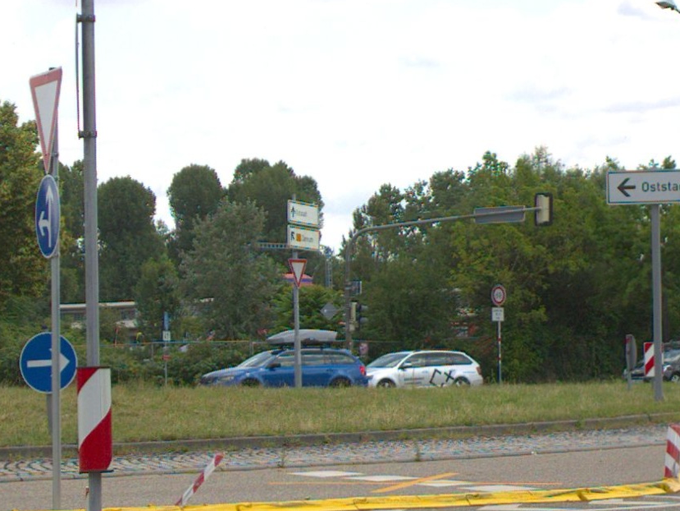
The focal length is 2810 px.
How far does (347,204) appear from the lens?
71.1 m

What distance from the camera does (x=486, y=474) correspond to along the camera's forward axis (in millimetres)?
24690

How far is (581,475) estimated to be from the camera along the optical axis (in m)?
24.8

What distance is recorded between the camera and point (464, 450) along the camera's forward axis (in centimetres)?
2745

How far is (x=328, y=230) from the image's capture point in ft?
230

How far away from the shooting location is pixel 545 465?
2613 centimetres

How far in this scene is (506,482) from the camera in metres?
23.7

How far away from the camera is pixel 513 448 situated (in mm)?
27735
